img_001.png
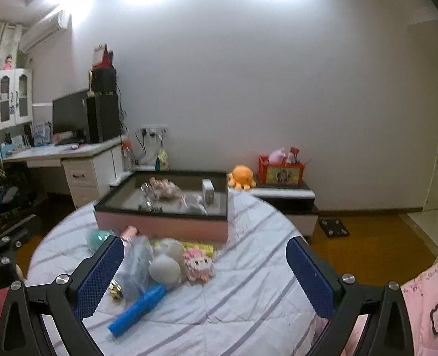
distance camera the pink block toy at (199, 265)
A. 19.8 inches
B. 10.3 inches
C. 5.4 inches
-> B
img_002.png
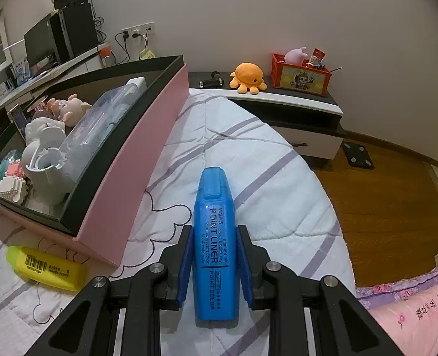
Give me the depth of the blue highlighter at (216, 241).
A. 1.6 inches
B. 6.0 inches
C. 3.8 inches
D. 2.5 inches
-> C
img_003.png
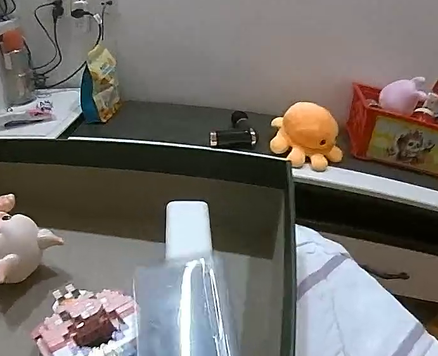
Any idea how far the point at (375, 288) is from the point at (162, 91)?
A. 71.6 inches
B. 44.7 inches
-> B
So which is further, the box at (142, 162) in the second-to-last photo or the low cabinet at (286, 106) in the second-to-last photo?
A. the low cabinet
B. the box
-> A
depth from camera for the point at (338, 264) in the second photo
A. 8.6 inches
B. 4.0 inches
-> B
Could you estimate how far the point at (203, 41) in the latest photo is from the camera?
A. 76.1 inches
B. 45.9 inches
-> B
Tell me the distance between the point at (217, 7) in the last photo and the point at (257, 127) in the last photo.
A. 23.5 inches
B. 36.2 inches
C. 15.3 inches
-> C
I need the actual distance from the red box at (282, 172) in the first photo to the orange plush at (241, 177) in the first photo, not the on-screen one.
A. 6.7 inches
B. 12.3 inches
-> B
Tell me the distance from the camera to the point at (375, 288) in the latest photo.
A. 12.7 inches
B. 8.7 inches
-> B
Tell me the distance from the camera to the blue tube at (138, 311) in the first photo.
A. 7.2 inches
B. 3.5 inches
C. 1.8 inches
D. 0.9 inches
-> A
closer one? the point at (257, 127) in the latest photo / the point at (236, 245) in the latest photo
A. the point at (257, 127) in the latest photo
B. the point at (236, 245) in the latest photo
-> B
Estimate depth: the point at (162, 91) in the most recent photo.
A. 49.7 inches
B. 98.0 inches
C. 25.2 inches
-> A
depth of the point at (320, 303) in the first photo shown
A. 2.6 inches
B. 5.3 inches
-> A
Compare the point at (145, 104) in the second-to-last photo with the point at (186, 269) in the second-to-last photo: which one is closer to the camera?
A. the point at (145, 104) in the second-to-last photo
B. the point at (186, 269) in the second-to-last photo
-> B
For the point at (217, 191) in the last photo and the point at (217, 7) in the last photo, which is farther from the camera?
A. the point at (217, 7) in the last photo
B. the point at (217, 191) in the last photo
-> A
